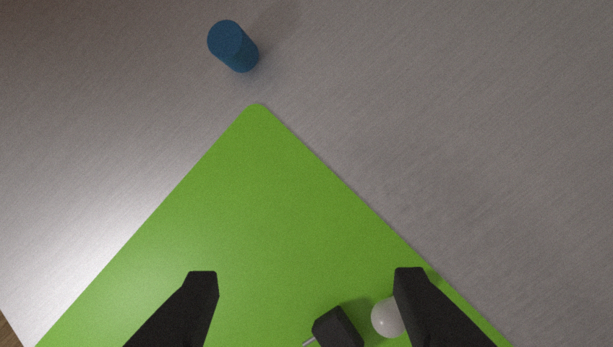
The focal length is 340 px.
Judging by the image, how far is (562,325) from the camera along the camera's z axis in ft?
0.87

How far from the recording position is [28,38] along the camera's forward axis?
36.6cm

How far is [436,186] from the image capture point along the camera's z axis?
0.935 ft

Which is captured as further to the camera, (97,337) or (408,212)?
(97,337)

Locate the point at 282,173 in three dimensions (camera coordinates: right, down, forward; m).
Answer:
(-0.022, 0.000, 0.309)

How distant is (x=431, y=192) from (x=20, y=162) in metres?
0.42

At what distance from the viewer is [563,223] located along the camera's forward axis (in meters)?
0.27

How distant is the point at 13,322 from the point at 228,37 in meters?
0.38

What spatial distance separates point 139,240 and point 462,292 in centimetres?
30.2

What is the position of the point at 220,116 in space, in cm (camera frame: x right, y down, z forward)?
(-8.3, -5.4, 32.3)

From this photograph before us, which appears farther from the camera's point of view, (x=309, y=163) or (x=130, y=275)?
(x=130, y=275)

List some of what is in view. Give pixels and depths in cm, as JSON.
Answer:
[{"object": "cylinder", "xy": [232, 46], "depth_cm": 27.9}, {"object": "plug", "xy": [335, 330], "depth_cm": 27.4}, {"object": "bulb", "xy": [387, 318], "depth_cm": 26.2}]

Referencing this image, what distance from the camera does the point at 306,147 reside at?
0.999 feet

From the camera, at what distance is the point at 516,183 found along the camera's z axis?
0.27m

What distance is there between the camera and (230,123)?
0.32 meters

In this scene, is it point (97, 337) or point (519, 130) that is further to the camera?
point (97, 337)

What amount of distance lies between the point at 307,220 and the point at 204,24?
0.697 feet

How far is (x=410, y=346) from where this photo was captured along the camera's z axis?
11.24 inches
